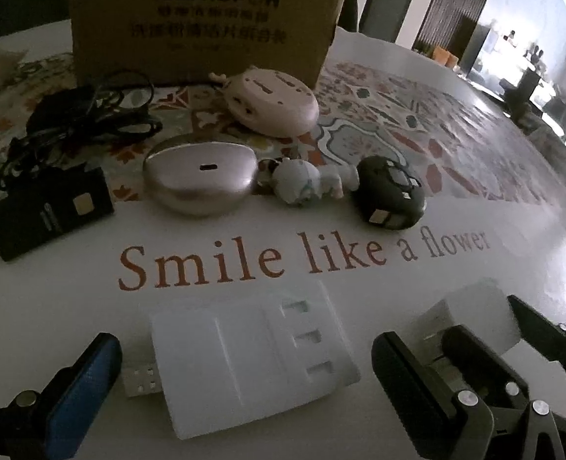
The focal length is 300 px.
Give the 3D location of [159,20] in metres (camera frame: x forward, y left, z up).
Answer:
(0.180, 0.089, 0.166)

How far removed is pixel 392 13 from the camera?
2387 millimetres

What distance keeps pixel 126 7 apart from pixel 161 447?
0.897 ft

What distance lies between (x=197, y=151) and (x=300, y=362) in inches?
4.29

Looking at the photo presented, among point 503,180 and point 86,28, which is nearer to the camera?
point 86,28

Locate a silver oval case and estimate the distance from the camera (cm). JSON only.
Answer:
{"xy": [201, 181], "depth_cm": 13.9}

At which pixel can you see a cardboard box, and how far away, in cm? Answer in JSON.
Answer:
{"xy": [206, 4], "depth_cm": 18.3}

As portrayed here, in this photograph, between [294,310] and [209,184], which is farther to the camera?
[209,184]

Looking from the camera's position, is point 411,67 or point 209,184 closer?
point 209,184

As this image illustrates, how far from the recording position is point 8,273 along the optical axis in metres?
0.104

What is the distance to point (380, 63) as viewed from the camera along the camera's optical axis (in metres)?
0.473

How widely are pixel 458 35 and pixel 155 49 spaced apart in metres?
3.246

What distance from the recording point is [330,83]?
0.323 meters

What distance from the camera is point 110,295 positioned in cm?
11.6

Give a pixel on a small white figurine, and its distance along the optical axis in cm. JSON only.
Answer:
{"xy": [299, 181], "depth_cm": 15.9}

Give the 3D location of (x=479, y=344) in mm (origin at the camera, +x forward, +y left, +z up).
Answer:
(107, -89, -48)

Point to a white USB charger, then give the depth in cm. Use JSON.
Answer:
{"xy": [250, 363], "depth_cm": 9.7}

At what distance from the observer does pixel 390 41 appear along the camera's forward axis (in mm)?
2527

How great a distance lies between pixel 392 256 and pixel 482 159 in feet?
0.920

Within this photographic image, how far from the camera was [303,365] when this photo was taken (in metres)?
0.101

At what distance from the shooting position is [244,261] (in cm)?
14.6

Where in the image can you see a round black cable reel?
(390, 201)
